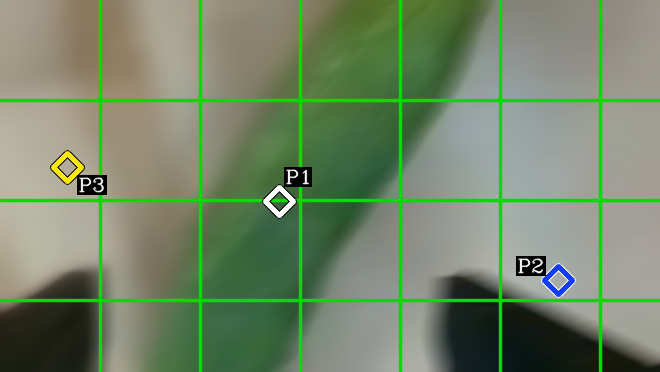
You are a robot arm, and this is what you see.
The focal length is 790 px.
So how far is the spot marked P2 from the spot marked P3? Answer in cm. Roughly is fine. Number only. 14
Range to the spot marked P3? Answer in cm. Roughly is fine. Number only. 21
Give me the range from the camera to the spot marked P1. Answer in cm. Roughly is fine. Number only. 18
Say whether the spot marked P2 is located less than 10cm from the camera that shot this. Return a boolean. false
